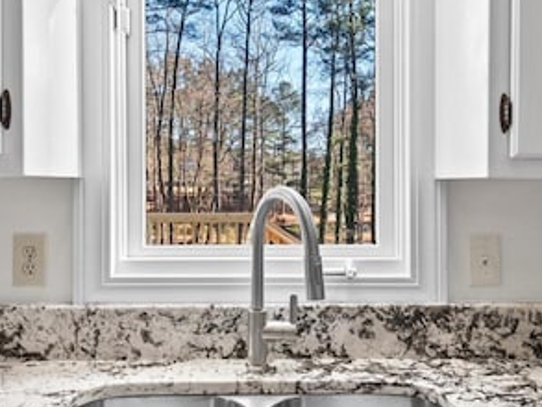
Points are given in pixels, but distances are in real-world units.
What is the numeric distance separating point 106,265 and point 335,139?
1.94ft

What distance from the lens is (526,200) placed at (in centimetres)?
153

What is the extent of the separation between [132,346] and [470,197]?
0.79m

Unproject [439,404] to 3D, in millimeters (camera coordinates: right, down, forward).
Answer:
(298, 355, 1261)

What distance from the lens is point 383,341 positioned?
58.8 inches

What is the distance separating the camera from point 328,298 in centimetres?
153

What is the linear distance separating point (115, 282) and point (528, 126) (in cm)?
89

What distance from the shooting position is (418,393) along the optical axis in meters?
1.30

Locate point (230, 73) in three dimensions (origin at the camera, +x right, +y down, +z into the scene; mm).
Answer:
(-95, -304, 1639)

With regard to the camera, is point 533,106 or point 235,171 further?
point 235,171

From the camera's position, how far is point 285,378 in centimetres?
134

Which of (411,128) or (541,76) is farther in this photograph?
(411,128)

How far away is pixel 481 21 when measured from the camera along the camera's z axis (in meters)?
1.26

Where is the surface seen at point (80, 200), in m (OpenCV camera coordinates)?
(-0.41, -0.01, 1.51)

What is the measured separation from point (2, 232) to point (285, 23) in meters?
0.79

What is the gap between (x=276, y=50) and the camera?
1.64 metres

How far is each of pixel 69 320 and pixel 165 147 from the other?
445 millimetres

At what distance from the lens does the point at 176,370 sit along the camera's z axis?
54.8 inches

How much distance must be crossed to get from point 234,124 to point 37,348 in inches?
25.7

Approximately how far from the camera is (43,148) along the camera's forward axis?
51.7 inches
